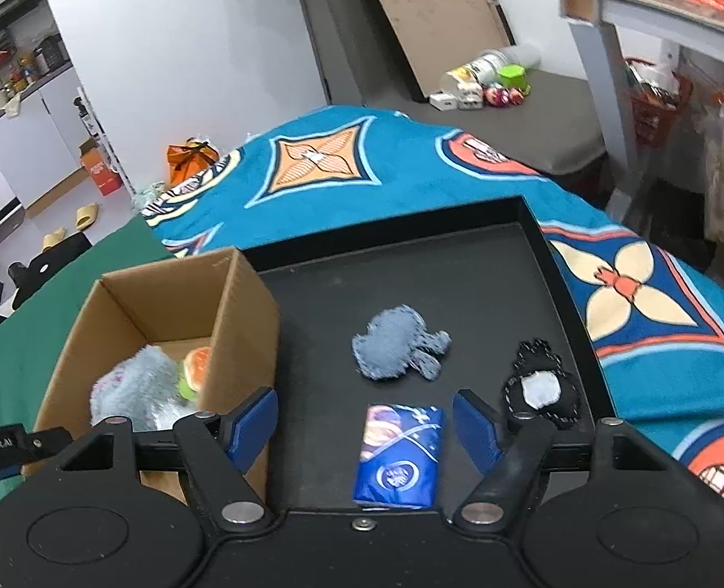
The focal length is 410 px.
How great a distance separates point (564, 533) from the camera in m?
0.047

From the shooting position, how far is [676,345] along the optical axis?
25.0 centimetres

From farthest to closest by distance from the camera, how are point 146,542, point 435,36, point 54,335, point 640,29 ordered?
1. point 435,36
2. point 54,335
3. point 640,29
4. point 146,542

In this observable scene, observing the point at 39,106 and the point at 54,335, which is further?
the point at 39,106

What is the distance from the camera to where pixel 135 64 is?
44.80 inches

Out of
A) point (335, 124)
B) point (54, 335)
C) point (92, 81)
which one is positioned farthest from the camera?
point (92, 81)

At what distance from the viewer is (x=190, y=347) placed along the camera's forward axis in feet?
1.137

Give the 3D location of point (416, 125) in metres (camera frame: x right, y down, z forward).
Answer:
(0.080, -0.247, 0.559)

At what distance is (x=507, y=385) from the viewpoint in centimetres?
26.1

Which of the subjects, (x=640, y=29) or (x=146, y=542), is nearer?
(x=146, y=542)

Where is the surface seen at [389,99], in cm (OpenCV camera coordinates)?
(5.2, -37.3, 71.7)

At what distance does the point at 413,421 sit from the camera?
0.818 ft

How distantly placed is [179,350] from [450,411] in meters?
0.244

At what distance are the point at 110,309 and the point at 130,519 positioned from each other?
32.6cm

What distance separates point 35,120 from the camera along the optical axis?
1679mm

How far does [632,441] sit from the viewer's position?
7.3cm

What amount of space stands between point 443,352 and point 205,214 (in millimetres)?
390

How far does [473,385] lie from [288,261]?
217 millimetres

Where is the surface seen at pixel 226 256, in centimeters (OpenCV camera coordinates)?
(-10.0, -2.8, 29.0)

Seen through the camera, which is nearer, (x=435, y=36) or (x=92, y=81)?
(x=435, y=36)

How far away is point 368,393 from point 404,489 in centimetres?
8.6

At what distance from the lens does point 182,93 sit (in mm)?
1302

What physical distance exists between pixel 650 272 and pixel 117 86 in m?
1.619
